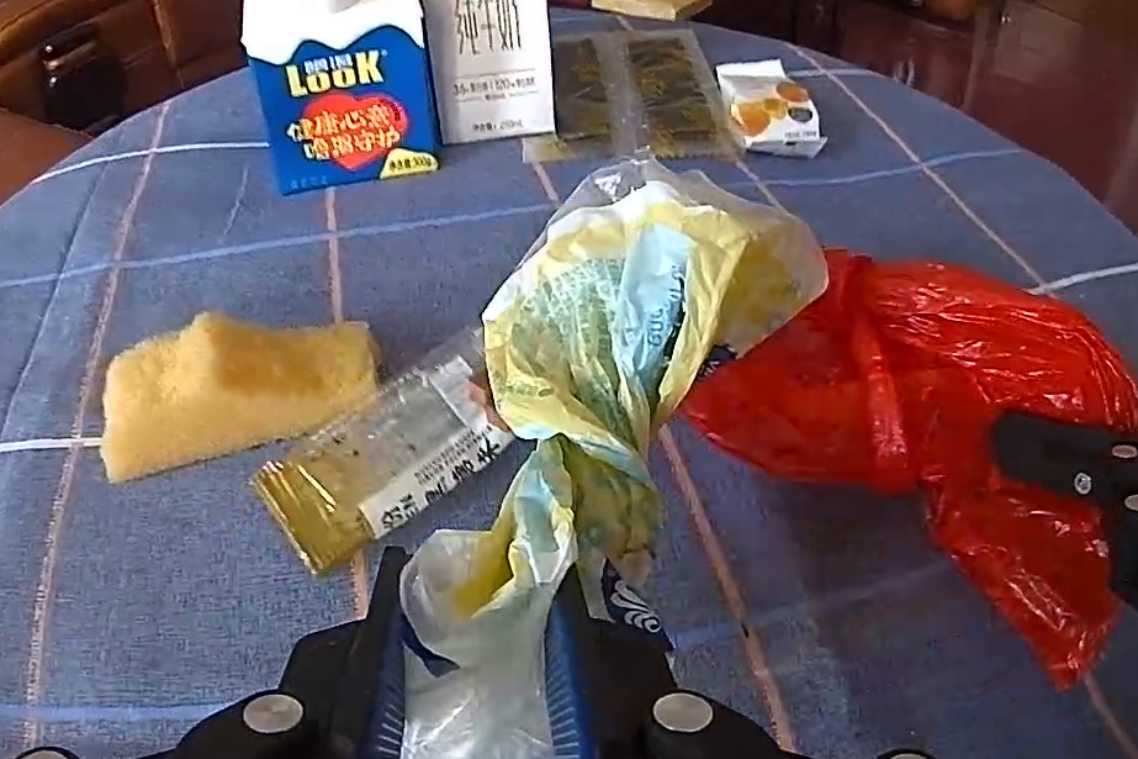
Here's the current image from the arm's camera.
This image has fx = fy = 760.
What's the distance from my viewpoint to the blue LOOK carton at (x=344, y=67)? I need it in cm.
Close to 28.5cm.
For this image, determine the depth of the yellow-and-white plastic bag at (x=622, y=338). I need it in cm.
Its depth is about 13.7cm.
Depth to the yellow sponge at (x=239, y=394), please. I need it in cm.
The camera is 20.2cm from the yellow sponge at (x=239, y=394).
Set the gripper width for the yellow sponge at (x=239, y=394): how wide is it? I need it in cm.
My estimate is 4.0cm.
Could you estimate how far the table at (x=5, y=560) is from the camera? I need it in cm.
18.8cm or so.
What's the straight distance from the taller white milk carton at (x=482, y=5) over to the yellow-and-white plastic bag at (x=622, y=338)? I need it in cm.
Close to 21.9cm.
